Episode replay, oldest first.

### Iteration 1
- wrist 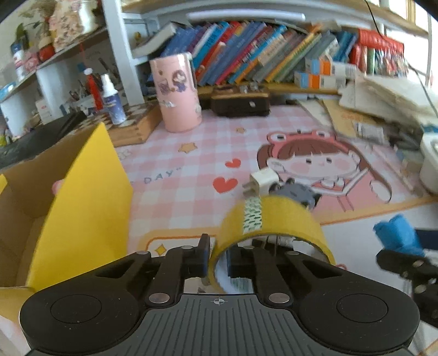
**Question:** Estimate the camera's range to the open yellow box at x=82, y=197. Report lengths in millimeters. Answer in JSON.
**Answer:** {"answer_mm": 148}


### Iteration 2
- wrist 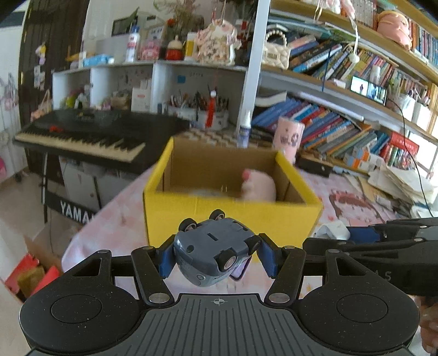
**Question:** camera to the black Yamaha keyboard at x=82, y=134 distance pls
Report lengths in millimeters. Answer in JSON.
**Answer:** {"answer_mm": 641}

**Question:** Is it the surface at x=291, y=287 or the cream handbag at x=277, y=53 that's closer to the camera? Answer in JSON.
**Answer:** {"answer": "surface at x=291, y=287"}

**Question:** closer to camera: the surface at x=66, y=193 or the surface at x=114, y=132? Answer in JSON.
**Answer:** {"answer": "surface at x=114, y=132"}

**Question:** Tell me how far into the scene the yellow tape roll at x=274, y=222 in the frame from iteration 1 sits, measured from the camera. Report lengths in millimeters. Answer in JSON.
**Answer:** {"answer_mm": 111}

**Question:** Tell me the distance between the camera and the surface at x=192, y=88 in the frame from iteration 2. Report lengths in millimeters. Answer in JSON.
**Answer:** {"answer_mm": 945}

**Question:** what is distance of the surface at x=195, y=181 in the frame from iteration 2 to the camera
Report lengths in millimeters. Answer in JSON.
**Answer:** {"answer_mm": 457}

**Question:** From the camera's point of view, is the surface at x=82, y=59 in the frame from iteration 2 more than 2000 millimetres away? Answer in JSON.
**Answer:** {"answer": false}

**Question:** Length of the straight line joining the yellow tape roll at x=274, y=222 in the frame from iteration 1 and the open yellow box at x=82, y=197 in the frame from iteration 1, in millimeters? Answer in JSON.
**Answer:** {"answer_mm": 154}

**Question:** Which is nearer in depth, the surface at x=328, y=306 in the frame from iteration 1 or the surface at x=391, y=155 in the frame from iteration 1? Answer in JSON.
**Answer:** {"answer": "surface at x=328, y=306 in the frame from iteration 1"}

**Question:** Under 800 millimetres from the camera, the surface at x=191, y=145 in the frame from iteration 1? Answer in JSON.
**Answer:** {"answer": true}

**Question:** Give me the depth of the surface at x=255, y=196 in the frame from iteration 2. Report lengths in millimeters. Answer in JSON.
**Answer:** {"answer_mm": 371}

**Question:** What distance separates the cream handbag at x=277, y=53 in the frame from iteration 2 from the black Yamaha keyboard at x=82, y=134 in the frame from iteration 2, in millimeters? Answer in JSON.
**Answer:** {"answer_mm": 775}

